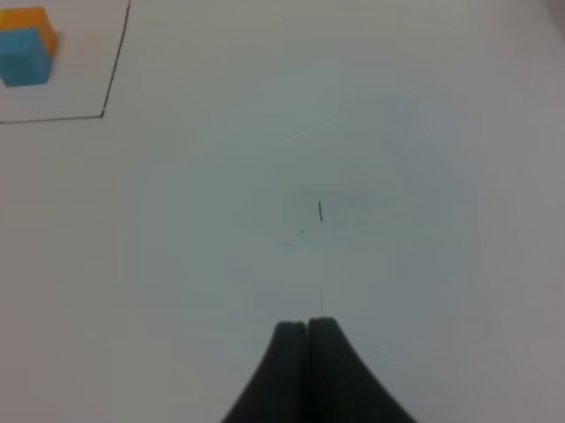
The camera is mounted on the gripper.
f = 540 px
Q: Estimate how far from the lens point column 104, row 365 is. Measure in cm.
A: Around 36.4 cm.
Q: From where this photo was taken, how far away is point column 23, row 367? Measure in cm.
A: It's about 36.4 cm away.
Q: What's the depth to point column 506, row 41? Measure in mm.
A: Maybe 579 mm.
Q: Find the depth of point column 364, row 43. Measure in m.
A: It's roughly 0.582 m from the lens.
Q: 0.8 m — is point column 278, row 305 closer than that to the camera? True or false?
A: True.
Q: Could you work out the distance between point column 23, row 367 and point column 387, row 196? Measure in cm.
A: About 29.9 cm, straight-line.
